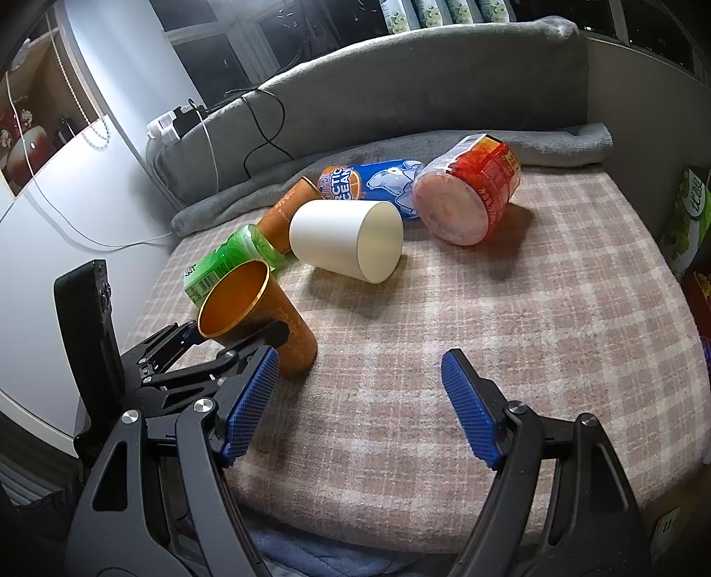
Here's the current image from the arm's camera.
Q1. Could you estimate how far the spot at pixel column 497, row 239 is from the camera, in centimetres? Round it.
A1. 24 centimetres

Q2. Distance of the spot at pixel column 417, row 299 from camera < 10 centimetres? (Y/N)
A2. N

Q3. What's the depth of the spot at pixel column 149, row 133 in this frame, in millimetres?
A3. 371 millimetres

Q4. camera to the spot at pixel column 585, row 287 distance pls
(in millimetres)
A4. 172 millimetres

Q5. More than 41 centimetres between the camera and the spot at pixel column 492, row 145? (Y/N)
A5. N

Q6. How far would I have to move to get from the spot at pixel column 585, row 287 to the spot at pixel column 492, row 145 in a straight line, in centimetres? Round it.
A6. 15 centimetres

